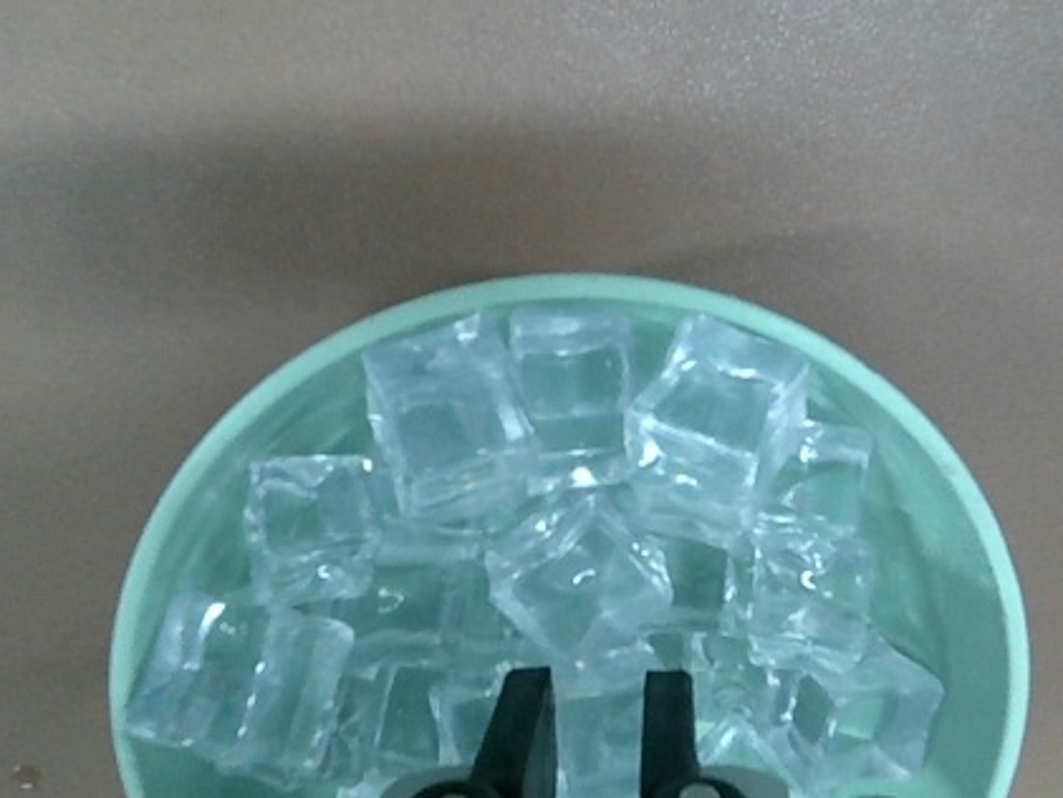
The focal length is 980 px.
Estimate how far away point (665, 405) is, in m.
0.145
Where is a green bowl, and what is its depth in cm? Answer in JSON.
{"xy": [945, 597], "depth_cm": 15.0}
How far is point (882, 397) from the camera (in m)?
0.131
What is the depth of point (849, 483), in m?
0.153
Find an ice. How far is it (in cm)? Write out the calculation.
Position in the image: (569, 349)
Opposite edges: (521, 396), (629, 396)
Apparent span = 629 − 521 = 108 px
True span ≈ 1.6 cm
Distance from the camera = focal length × true span / apparent span = 980 × 1.6 / 108 = 14.5 cm
